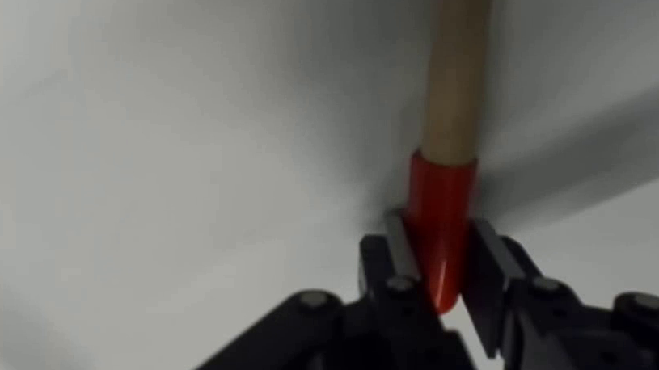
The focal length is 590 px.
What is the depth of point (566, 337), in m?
0.105
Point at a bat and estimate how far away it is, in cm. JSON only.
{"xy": [458, 62], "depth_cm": 14.0}
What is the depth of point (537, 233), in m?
0.175
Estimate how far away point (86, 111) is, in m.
0.165
